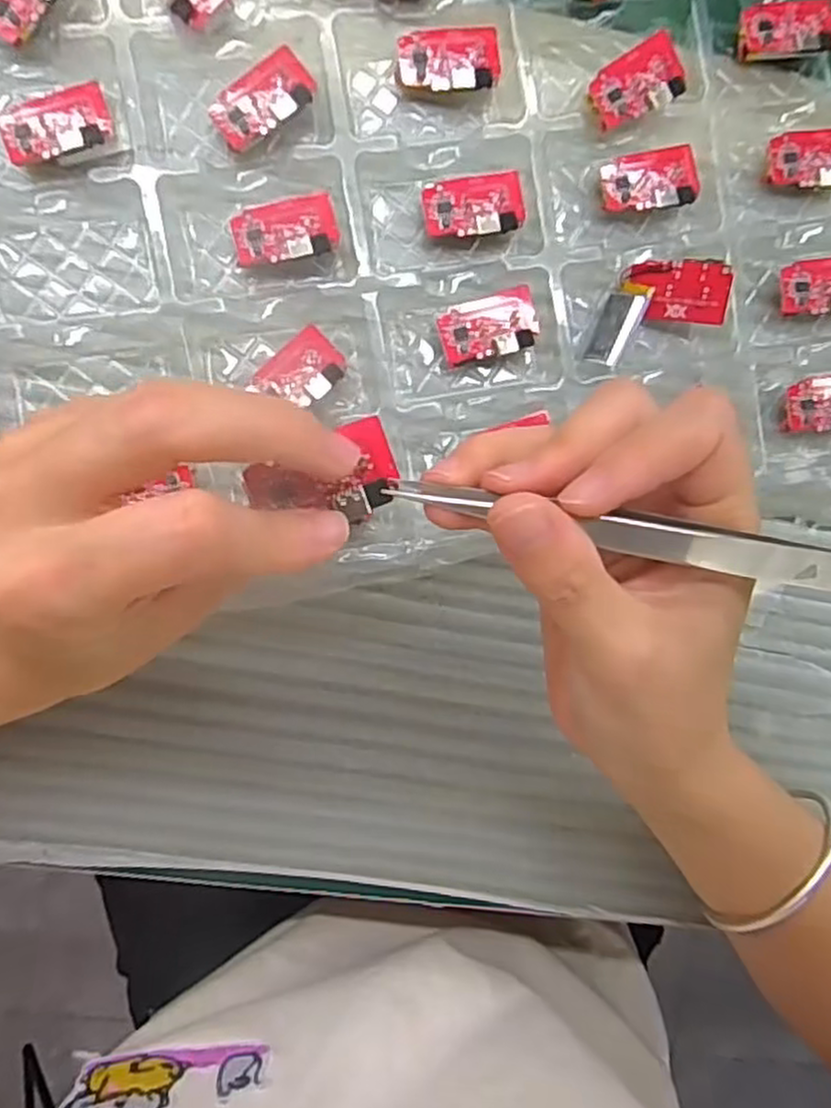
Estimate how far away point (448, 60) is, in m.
0.254
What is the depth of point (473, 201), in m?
0.259
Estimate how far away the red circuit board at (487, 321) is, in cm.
26.8
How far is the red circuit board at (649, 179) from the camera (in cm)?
26.8
